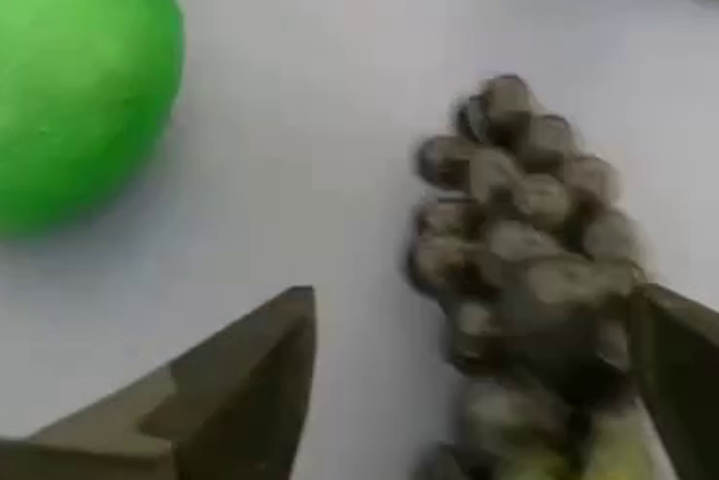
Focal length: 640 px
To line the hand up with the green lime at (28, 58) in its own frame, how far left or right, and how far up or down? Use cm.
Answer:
left 8.7 / up 3.8
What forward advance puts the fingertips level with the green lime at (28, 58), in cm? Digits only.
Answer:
3.2
